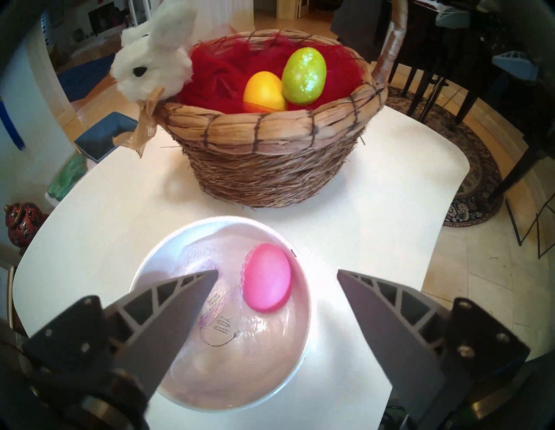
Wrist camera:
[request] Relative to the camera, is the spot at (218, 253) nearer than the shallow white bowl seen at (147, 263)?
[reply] no
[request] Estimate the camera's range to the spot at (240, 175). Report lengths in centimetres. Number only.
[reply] 18.5
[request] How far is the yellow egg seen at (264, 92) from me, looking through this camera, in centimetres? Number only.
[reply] 16.5
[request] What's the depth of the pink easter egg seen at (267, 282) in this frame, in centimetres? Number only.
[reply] 15.0
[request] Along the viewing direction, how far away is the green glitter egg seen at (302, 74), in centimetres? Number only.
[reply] 14.9
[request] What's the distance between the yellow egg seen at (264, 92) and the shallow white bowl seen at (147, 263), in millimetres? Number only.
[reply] 165
